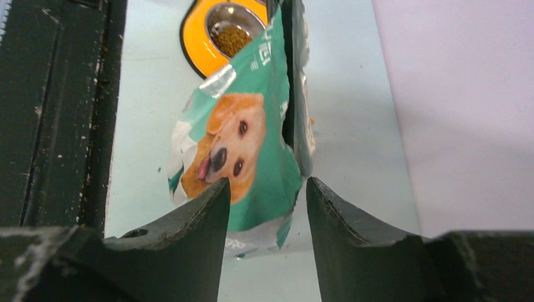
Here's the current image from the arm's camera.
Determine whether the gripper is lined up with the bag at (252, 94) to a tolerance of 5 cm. Yes.
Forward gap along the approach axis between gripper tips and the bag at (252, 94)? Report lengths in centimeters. 9.5 cm.
